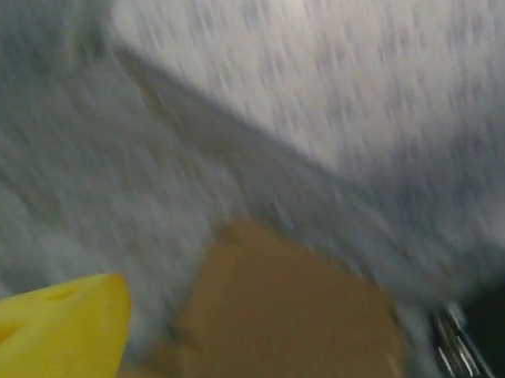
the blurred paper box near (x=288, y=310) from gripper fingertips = 16.5 inches
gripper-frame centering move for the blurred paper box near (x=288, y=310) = left 1.3 inches; down 12.3 inches
